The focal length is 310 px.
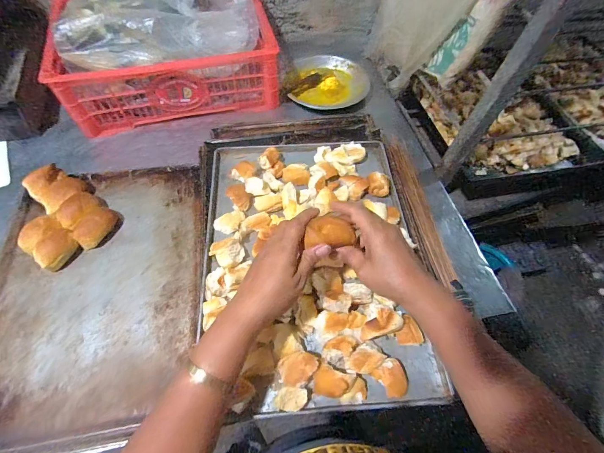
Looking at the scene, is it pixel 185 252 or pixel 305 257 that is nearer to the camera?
pixel 305 257

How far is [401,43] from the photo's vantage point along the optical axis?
2.249 ft

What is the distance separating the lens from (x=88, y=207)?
1.841 feet

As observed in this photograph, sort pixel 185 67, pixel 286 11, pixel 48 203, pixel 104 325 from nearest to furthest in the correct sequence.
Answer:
pixel 104 325, pixel 48 203, pixel 185 67, pixel 286 11

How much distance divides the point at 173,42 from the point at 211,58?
0.075 meters

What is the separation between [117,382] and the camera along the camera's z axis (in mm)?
444

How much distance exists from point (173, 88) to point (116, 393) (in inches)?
22.44

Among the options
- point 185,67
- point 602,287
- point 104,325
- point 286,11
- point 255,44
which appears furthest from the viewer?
point 602,287

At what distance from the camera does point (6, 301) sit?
0.496 m

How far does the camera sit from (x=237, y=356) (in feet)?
1.022

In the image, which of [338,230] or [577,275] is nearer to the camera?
[338,230]

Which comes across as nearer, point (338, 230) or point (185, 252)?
point (338, 230)

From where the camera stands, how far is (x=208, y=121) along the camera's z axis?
73.6 centimetres

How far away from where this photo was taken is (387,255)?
33.2 centimetres

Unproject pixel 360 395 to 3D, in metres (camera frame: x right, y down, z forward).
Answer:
(0.072, 0.210, 0.387)

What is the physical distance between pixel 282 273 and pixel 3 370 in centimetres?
44.8

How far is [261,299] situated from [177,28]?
59.0 cm

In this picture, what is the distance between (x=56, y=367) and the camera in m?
0.452

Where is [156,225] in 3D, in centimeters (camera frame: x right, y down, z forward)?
(-27.0, -0.1, 58.2)

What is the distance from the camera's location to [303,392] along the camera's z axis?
0.379 m

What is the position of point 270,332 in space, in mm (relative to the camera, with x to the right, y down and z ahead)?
(-42, 139, 409)

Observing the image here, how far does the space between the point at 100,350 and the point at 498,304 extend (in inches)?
25.32

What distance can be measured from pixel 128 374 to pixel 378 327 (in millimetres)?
360
